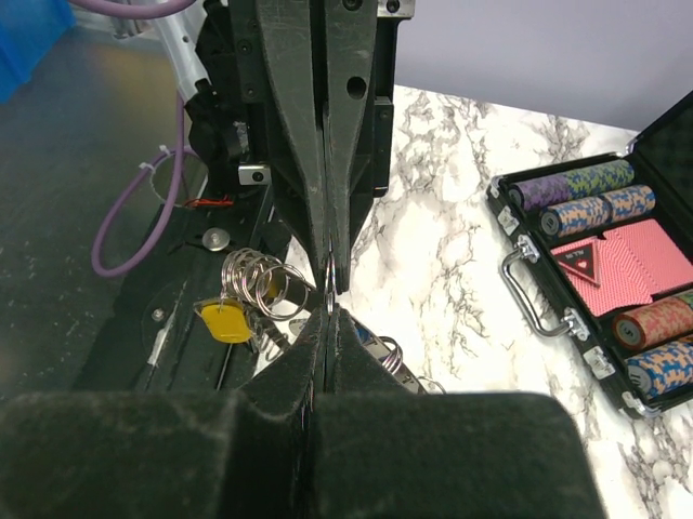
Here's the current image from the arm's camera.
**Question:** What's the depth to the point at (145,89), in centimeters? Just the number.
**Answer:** 59.1

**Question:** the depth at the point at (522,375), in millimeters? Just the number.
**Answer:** 430

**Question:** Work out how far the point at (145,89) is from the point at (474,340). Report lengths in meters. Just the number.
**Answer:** 0.549

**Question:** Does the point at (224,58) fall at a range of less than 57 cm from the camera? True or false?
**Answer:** True

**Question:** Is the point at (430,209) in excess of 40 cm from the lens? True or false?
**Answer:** True

